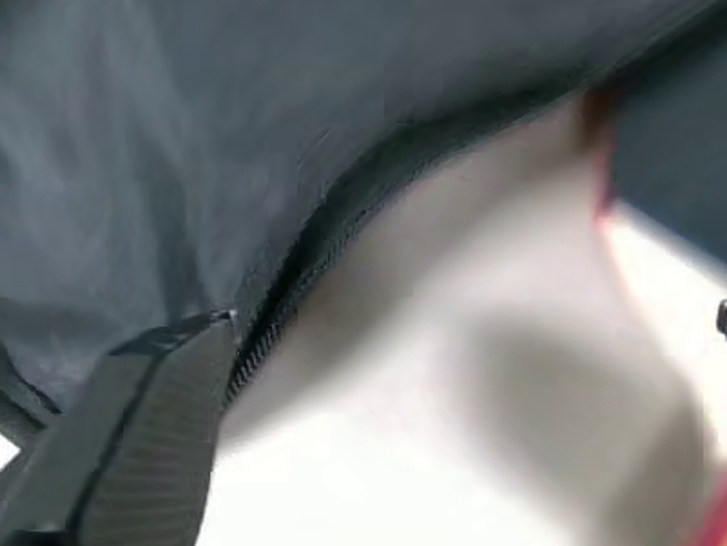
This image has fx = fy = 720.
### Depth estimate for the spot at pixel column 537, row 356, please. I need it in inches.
The spot at pixel column 537, row 356 sits about 7.0 in away.

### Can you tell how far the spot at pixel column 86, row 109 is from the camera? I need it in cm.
Roughly 20.3 cm.

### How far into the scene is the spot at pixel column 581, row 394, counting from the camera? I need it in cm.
17.4 cm.

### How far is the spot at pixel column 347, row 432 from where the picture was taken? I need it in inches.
The depth is 7.0 in.

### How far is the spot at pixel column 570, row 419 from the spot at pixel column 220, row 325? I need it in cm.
I'd say 10.5 cm.

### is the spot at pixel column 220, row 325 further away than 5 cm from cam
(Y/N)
Y.

